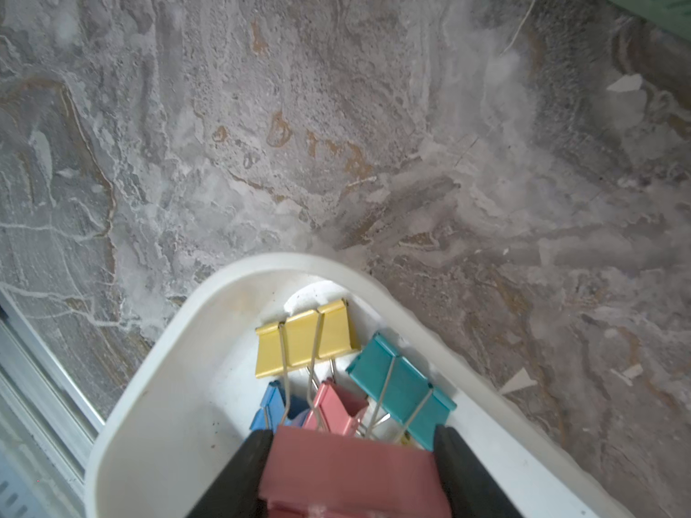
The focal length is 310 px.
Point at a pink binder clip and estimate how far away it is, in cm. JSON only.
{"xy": [340, 406], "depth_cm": 15.7}
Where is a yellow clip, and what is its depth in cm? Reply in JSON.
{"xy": [337, 344], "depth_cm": 14.7}
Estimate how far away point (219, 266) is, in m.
0.171
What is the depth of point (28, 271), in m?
0.196
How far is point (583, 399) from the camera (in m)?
0.146
